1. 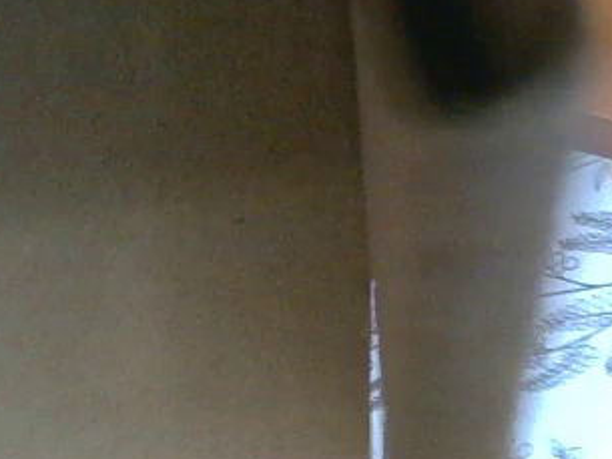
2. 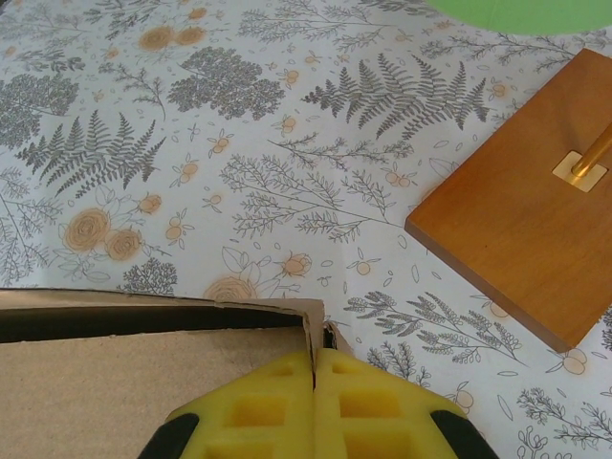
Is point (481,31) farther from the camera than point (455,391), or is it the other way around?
Point (481,31)

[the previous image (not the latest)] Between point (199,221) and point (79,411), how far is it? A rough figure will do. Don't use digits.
Four centimetres

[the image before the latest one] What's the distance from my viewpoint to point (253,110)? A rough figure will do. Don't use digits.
Fourteen centimetres

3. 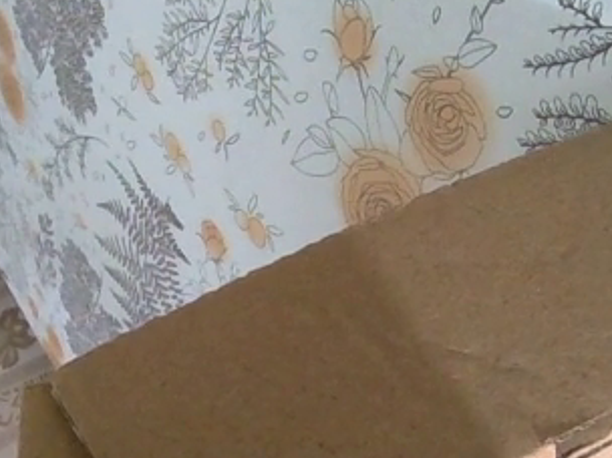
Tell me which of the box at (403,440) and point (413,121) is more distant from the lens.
Point (413,121)

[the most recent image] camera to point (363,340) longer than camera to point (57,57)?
No

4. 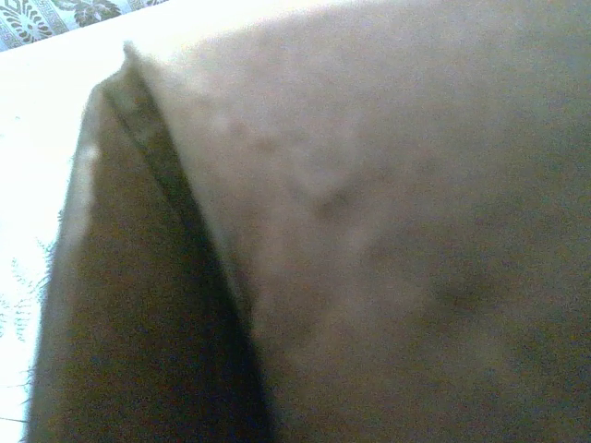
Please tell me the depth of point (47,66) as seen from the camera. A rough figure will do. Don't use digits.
Thirty-five centimetres

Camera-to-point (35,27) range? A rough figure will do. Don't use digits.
Thirty-nine centimetres

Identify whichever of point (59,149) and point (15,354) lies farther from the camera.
Point (59,149)

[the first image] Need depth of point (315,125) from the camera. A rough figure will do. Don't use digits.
Fourteen centimetres

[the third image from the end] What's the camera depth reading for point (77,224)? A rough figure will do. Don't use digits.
Thirty-one centimetres

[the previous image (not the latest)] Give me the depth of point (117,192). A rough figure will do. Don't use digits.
Forty-one centimetres

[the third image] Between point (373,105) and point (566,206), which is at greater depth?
Point (373,105)

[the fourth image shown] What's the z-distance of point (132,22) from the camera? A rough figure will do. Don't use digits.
Thirty-seven centimetres

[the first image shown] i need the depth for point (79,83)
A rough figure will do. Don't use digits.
Fourteen centimetres

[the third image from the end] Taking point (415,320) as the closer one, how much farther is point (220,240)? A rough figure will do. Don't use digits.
Five centimetres

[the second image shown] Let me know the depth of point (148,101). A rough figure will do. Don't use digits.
Thirty-seven centimetres

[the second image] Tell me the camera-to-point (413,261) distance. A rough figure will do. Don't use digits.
Twenty-six centimetres

